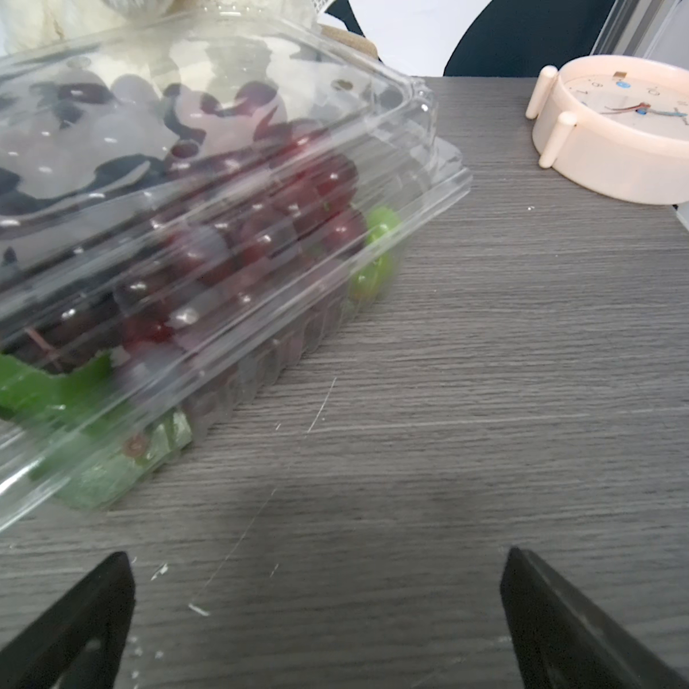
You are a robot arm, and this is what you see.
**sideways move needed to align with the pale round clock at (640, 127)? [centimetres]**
The lateral offset of the pale round clock at (640, 127) from the gripper fingertips is 20.4 cm right.

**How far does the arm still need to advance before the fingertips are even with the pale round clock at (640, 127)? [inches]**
In the gripper's forward direction, the gap from the tips to the pale round clock at (640, 127) measures 8.9 in.

